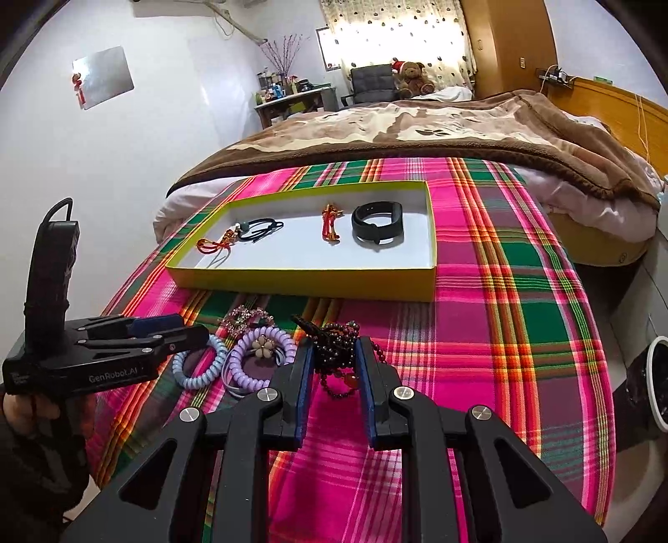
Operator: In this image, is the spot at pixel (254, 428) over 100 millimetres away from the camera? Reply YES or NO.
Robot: NO
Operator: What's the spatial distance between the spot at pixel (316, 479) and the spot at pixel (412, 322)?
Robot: 121 millimetres
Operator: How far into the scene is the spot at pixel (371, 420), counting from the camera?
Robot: 70 millimetres
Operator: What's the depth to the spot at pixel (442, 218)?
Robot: 258 millimetres
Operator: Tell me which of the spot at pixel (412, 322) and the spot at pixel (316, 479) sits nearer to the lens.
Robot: the spot at pixel (316, 479)
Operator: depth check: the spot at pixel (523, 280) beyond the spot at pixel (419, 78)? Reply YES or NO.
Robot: NO
